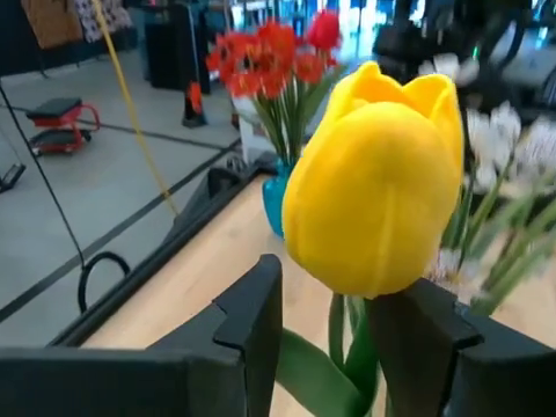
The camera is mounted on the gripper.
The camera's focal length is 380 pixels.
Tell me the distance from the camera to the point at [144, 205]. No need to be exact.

8 ft

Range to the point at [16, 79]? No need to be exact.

16 ft

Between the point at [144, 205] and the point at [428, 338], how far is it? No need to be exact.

8 ft

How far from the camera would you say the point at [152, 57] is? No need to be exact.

15 ft

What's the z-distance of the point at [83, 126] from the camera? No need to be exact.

11 ft

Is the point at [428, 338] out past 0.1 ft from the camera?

yes

